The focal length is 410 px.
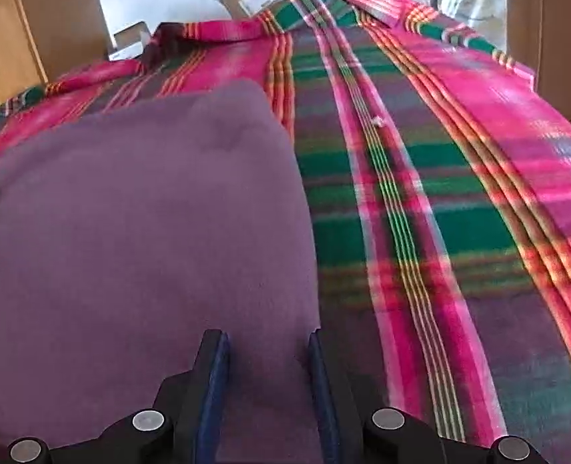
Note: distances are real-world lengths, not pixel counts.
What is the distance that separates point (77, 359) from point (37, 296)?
0.038 m

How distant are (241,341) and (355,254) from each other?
8.8cm

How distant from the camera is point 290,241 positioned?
153 mm

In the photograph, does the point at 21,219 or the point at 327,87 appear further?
the point at 327,87

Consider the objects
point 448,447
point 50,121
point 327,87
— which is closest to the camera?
point 448,447

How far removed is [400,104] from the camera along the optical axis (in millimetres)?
325

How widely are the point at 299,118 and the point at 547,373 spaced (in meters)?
0.265

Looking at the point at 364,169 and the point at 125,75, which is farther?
the point at 125,75

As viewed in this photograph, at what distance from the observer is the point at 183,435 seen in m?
0.072

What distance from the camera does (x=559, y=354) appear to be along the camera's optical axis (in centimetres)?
13.1

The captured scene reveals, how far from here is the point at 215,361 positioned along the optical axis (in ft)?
0.323

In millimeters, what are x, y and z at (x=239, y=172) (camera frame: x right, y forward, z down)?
(-21, 183, -27)

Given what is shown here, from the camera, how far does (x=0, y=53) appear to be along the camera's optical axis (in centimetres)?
93.2

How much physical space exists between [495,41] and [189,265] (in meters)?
2.137

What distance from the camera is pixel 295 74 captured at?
1.393 feet

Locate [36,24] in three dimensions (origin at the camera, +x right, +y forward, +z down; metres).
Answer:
(-0.741, 0.954, -0.628)

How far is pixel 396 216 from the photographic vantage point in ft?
0.696

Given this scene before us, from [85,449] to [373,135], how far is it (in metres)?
0.269

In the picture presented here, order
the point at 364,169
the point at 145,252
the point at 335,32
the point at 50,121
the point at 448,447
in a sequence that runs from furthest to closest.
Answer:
1. the point at 335,32
2. the point at 50,121
3. the point at 364,169
4. the point at 145,252
5. the point at 448,447

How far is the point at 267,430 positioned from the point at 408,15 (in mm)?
577

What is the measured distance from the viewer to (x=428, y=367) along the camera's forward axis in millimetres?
141

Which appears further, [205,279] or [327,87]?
[327,87]

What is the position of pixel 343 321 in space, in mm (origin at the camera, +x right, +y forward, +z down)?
(24, 166, 37)
